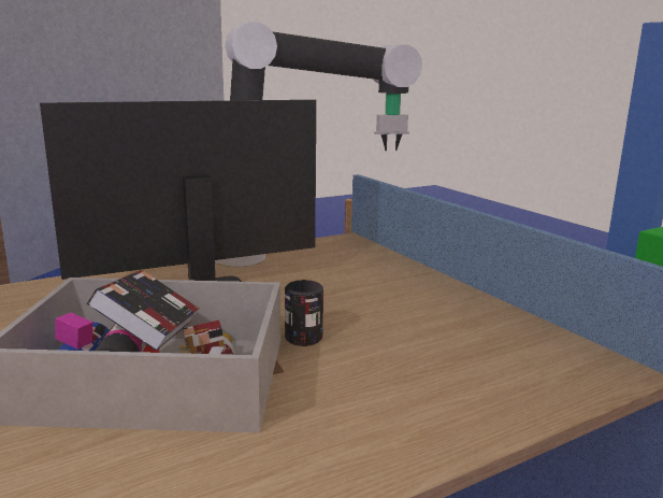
| camera depth of the monitor located at (x=178, y=182) | 49.4in. |
| depth to the surface at (x=236, y=299) | 43.9in. |
| depth order the can located at (x=303, y=312) vs the block located at (x=73, y=330) - farther | The can. |
| camera range to the surface at (x=83, y=339) | 38.0in. |
| depth reading for the book located at (x=144, y=308) | 35.3in. |
| depth to the surface at (x=185, y=350) | 43.3in. |
